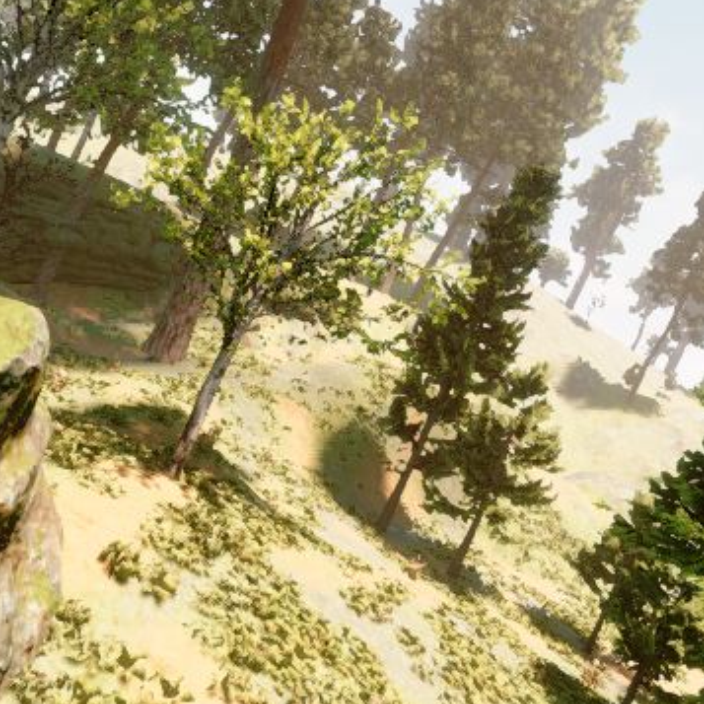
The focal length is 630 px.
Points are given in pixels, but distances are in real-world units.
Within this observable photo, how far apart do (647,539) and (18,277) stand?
34290mm

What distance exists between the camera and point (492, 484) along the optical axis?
25396 millimetres

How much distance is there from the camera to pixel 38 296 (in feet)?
111

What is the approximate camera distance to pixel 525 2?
210 ft

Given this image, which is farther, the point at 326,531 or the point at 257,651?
the point at 326,531

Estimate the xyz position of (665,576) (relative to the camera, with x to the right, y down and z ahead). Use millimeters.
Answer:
(7996, 5708, 17380)

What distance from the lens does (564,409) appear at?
2700 inches

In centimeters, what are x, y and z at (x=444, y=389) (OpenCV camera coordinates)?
(375, 146, 2678)

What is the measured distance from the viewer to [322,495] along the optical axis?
25.0 m

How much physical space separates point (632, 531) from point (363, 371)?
2166 cm

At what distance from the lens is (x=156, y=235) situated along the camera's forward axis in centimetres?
3720

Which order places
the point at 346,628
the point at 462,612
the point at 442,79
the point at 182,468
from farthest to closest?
the point at 442,79 > the point at 462,612 > the point at 182,468 > the point at 346,628

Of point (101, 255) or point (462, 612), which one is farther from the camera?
point (101, 255)

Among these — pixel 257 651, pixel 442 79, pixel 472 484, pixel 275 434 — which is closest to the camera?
pixel 257 651

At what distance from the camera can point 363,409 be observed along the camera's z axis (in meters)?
31.2

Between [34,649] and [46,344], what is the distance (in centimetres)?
443

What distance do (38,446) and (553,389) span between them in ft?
219

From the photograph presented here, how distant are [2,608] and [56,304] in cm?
2963

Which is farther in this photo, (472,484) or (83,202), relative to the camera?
(83,202)

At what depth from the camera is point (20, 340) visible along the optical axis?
796 cm

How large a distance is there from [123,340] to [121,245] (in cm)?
595

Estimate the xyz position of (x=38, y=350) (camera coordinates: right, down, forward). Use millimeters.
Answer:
(-4339, -45, 8419)

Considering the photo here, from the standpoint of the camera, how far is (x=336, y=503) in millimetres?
25119
